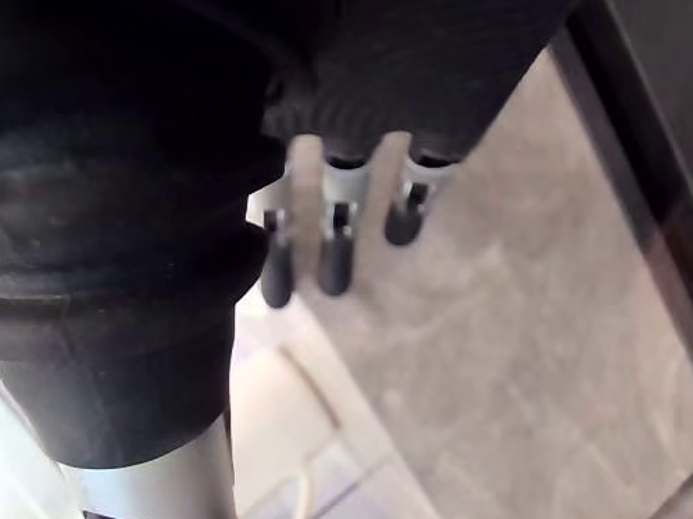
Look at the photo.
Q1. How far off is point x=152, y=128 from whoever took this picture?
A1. Approximately 2.0 inches.

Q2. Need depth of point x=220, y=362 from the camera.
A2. Approximately 2.9 inches.

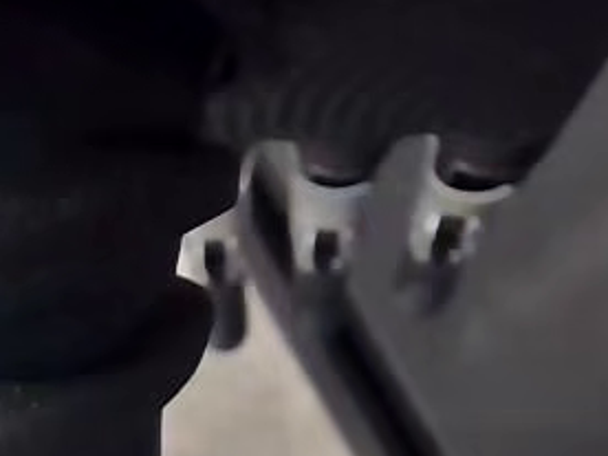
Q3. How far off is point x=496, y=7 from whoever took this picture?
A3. Approximately 2.9 inches.

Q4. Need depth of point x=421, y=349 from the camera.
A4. Approximately 11.9 inches.

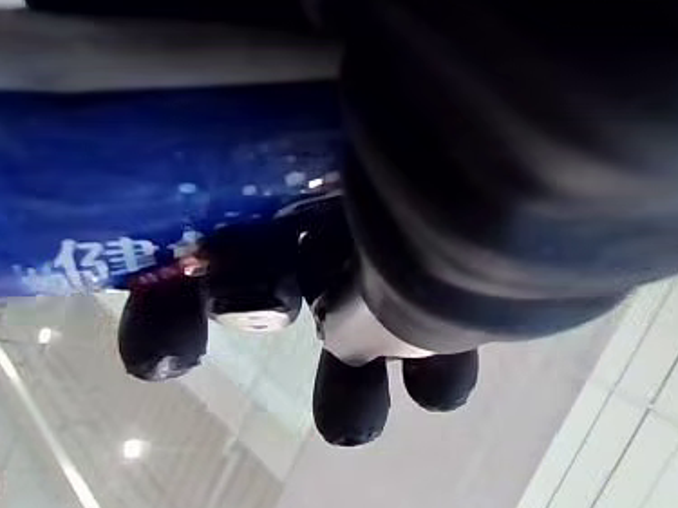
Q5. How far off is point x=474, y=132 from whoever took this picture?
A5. Approximately 2.3 inches.

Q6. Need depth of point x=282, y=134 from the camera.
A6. Approximately 3.2 inches.

